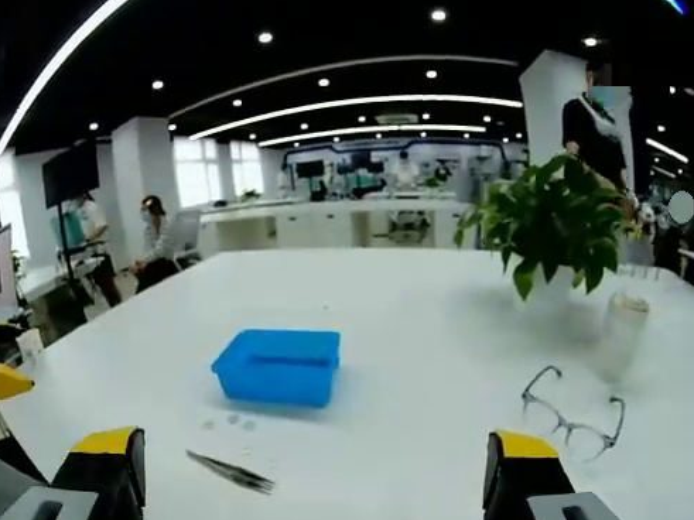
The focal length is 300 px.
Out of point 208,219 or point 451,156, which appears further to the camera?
point 451,156

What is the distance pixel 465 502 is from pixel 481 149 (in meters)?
6.05

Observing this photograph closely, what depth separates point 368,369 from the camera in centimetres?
43.1

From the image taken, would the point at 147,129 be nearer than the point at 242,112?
Yes

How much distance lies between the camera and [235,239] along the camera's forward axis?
349.9 cm

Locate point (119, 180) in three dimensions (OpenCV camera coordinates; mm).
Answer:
(-3340, -1318, 3426)

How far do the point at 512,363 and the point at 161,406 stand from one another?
0.54 meters

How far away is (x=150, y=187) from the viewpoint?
139.76 inches

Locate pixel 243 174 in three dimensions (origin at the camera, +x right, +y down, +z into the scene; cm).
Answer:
(-191.4, -166.5, 529.5)

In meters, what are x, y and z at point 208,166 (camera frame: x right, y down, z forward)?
(-2.648, -1.912, 5.222)

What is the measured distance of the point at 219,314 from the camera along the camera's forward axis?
0.65 meters

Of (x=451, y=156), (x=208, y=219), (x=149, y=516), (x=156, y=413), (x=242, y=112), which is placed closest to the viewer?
(x=149, y=516)

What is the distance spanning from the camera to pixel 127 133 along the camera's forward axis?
10.455 ft

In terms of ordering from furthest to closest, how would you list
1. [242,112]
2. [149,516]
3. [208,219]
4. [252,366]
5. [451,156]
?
1. [451,156]
2. [242,112]
3. [208,219]
4. [252,366]
5. [149,516]

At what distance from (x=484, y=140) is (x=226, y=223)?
4.87 metres

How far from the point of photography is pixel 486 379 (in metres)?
0.38

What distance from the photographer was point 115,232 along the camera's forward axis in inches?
150.04

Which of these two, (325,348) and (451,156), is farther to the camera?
(451,156)

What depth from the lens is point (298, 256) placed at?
1.11m

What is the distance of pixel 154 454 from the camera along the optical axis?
0.816ft

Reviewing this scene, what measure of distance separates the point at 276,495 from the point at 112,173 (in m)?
5.44

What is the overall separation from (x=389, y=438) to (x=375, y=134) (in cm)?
557.4

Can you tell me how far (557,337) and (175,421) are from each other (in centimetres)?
66.2
